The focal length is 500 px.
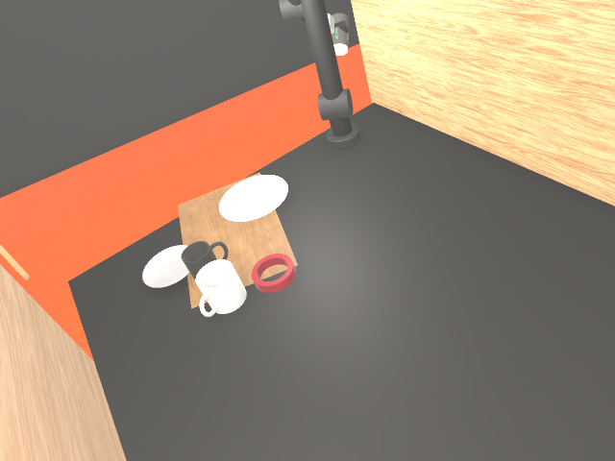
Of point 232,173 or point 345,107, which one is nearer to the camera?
point 345,107

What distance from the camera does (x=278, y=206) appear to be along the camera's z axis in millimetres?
1364

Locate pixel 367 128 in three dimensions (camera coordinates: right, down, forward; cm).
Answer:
(18.8, -32.0, 156.9)

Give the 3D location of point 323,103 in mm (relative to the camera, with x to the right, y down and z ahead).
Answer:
(46, -366, 1440)

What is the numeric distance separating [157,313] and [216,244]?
8.62 inches

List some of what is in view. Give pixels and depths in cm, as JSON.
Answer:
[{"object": "plate", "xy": [253, 198], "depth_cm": 144.6}, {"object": "jar", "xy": [340, 35], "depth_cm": 159.0}, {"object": "mug", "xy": [224, 293], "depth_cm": 110.3}]

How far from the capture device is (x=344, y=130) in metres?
1.492

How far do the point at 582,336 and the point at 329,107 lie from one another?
2.902ft

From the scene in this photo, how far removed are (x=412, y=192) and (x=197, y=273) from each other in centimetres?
57.3

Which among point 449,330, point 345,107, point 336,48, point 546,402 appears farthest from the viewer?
point 336,48

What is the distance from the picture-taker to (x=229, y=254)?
1297 mm

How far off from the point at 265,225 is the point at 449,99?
595mm

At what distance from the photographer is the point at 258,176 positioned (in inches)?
59.10

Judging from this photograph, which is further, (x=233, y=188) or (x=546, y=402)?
(x=233, y=188)

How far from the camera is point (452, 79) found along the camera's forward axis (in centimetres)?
128.7

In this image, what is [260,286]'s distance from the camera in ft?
3.769

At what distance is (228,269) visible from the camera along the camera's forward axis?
116.6 cm

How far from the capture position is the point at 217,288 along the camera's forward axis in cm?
108.9
